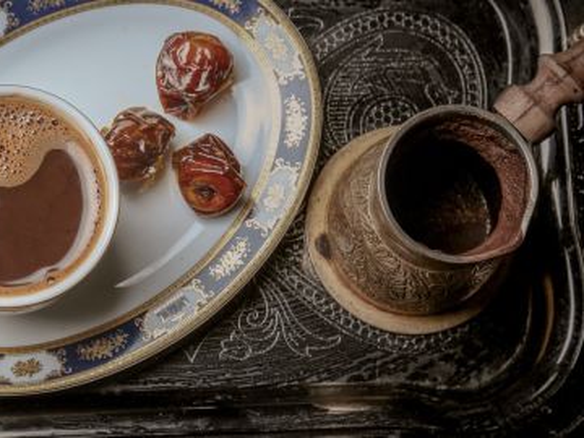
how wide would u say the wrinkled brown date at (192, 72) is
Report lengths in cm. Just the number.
2.2
